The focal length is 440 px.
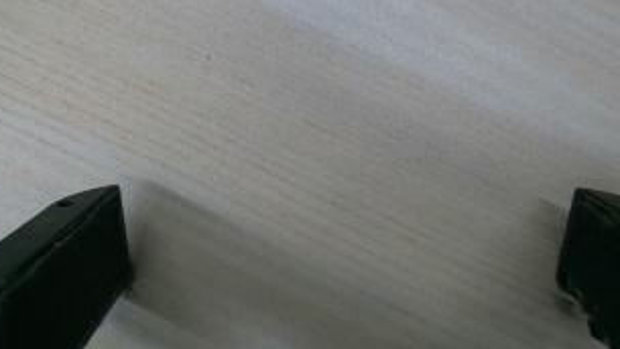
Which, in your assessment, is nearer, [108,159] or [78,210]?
[78,210]

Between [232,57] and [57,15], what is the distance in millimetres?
41

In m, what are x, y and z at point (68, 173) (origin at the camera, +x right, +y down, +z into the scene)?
(-0.054, 0.000, 0.097)

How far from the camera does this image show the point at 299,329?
0.317 ft

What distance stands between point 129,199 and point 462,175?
74mm

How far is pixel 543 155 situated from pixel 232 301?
7.6 cm

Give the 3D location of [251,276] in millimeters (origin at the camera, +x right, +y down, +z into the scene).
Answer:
(-13, 23, 97)

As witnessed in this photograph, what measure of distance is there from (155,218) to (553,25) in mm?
99

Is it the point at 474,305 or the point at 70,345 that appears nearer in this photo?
the point at 70,345

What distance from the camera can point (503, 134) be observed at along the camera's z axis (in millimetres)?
99

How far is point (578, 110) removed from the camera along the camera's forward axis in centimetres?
9.9

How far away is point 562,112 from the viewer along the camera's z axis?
0.10 meters

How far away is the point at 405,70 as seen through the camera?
9.9 centimetres

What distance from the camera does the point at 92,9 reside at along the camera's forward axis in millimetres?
98

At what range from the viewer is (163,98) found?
9.8 cm

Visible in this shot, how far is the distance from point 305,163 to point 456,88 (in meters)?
0.04

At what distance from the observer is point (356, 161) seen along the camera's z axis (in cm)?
9.8

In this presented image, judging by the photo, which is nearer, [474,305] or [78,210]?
[78,210]

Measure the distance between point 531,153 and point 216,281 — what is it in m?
0.07

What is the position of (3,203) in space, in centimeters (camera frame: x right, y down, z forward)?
(-6.8, 0.7, 9.7)

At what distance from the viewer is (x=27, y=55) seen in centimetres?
9.8
